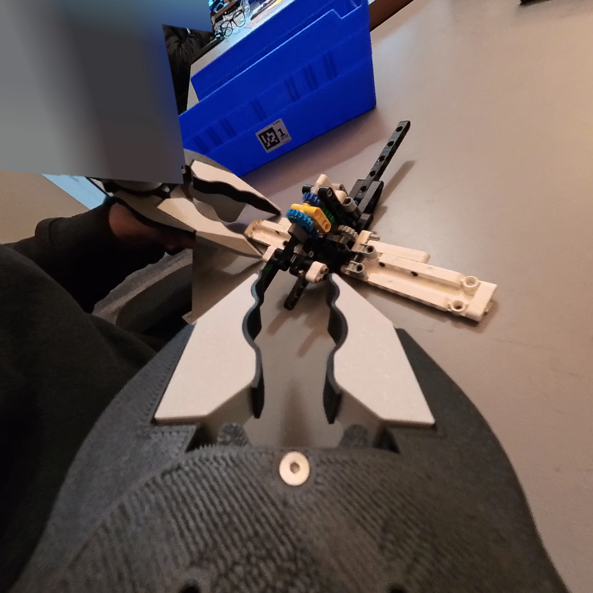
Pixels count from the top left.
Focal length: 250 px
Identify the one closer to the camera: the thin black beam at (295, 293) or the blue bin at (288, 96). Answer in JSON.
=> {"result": "thin black beam"}
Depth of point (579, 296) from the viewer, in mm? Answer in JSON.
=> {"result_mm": 129}
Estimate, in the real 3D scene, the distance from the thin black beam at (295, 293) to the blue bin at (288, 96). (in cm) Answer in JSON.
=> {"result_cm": 26.7}
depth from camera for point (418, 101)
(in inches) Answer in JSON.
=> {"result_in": 11.0}
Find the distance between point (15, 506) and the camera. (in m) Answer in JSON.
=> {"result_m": 0.125}
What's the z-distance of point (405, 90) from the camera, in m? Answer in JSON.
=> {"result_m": 0.302}
